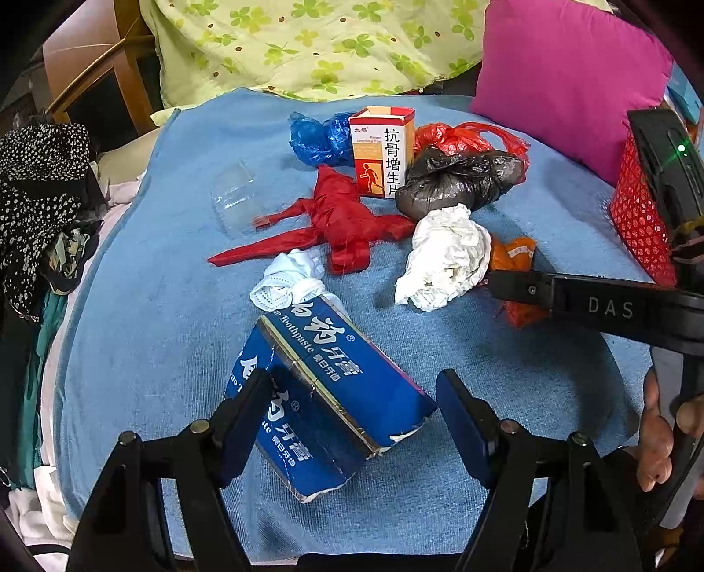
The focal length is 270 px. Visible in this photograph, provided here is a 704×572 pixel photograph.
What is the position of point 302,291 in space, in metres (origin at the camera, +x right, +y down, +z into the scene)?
(-0.029, -0.007, 0.163)

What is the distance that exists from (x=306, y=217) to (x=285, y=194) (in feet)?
0.187

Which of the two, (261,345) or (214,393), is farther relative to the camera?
(214,393)

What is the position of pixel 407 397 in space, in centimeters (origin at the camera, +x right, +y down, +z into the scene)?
(2.4, 4.1, 11.0)

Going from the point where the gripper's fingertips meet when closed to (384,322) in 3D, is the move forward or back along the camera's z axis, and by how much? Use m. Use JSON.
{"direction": "forward", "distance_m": 0.041}

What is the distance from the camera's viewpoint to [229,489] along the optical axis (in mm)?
118

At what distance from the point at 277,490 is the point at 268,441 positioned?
36 millimetres

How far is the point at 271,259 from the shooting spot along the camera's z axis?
21.4 centimetres

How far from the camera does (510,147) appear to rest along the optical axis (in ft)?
0.649

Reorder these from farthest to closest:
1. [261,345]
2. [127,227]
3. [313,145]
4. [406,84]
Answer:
[406,84] > [127,227] > [313,145] > [261,345]

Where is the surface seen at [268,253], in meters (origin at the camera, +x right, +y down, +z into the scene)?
(-0.068, -0.040, 0.212)

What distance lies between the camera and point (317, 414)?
105 mm

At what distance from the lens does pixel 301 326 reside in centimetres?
13.3

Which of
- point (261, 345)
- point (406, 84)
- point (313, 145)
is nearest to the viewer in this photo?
point (261, 345)

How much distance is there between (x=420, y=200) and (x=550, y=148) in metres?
0.385

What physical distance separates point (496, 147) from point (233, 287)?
0.392 m

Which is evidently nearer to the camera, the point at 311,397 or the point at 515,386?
the point at 311,397

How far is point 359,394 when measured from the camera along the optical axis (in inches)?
4.26

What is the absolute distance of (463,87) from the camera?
589 millimetres

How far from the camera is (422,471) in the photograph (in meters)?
0.117

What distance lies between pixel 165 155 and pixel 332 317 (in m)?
0.549

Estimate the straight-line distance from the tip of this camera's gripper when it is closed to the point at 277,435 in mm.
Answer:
47

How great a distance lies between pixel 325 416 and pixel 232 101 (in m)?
0.630

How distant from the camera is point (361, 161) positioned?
0.709 feet

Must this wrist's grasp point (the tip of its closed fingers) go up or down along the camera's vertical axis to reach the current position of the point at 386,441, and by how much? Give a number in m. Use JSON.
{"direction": "down", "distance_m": 0.019}

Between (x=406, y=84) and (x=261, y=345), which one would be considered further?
(x=406, y=84)

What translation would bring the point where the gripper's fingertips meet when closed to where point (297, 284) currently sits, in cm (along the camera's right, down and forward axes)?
(-3.3, -4.6, 3.4)
